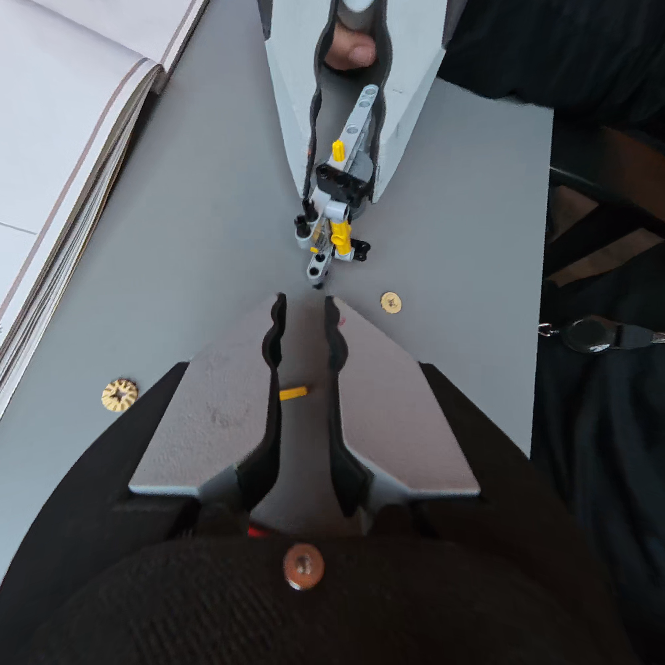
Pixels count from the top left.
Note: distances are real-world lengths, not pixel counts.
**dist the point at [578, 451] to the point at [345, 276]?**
around 22.2 cm

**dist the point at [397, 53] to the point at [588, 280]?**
around 30.2 cm

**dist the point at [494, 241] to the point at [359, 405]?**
around 21.5 cm

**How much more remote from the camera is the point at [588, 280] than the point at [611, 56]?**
around 5.8 cm

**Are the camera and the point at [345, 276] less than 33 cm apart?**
yes

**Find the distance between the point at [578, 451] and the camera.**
around 26.6 cm

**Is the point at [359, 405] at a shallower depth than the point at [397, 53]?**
yes

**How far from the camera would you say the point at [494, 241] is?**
around 25.0 cm

